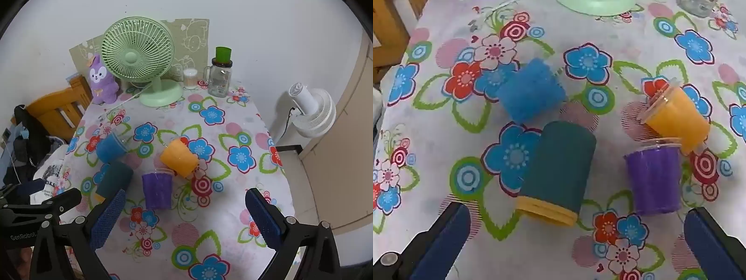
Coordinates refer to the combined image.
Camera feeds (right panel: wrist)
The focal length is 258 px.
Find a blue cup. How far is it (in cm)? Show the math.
Pixel: (532, 90)
Opposite edges: (502, 105), (556, 77)
Apparent span = √((556 − 502)² + (105 − 77)²) = 61 px
Real span ≈ 7.2 cm
Depth = focal length × real span ÷ apparent span = 258 × 7.2 ÷ 61 = 30.5 cm
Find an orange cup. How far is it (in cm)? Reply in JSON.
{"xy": [678, 117], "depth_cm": 29.9}
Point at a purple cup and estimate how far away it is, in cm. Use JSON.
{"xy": [653, 176], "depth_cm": 26.4}
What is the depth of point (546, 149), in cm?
27.5
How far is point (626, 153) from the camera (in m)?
0.335
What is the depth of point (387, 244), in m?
0.248
